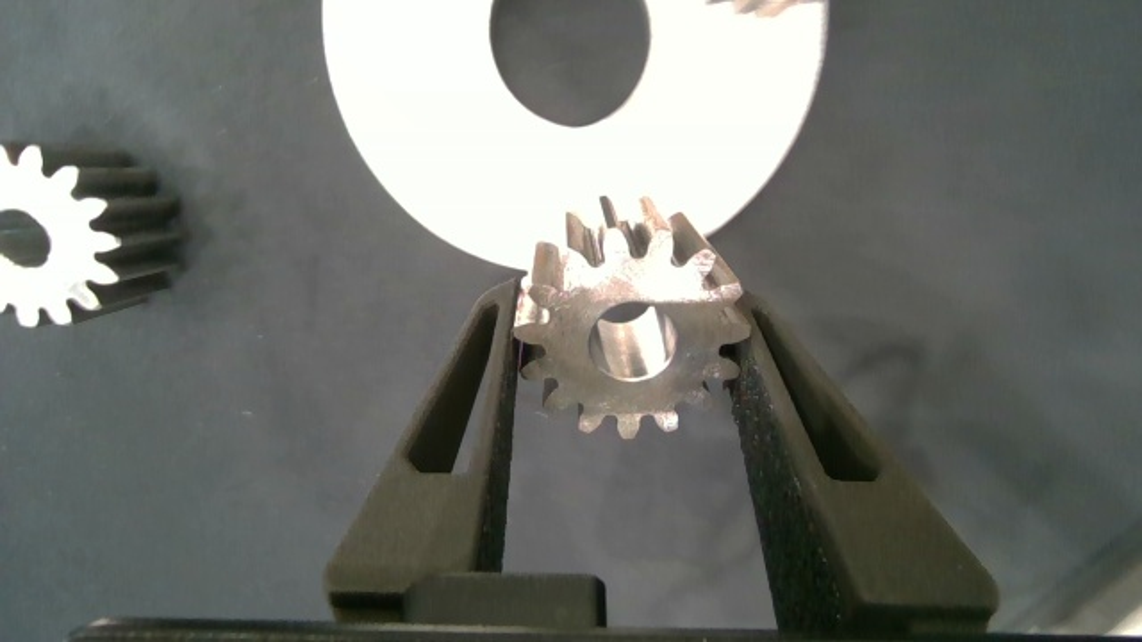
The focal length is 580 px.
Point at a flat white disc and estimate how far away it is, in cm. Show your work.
Position in the image: (429, 161)
Endpoints: (350, 134), (796, 134)
Span in the image = 796 - 350 = 446 px
Actual span ≈ 13.2 cm
Distance from the camera = focal length × actual span / span in the image = 580 × 13.2 / 446 = 17.2 cm
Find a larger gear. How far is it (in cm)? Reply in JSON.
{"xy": [52, 232], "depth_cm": 15.4}
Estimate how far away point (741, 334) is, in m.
0.101
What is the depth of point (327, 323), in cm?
19.1
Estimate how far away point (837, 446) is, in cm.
8.5
